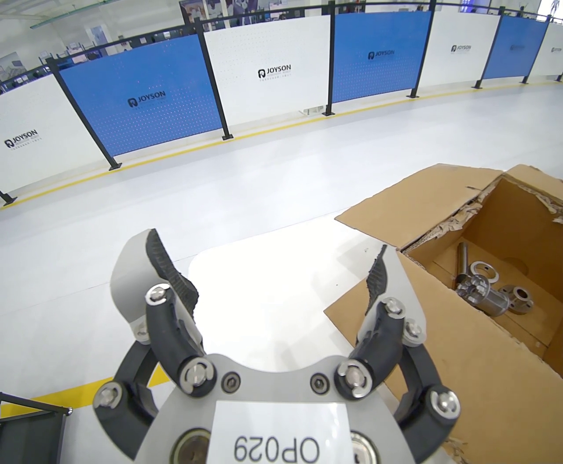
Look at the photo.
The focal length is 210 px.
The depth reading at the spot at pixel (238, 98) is 7.9 feet.
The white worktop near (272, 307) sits 3.3 feet from the camera.
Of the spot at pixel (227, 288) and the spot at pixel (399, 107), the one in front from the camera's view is the spot at pixel (227, 288).
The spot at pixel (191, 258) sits 4.4 feet from the camera.
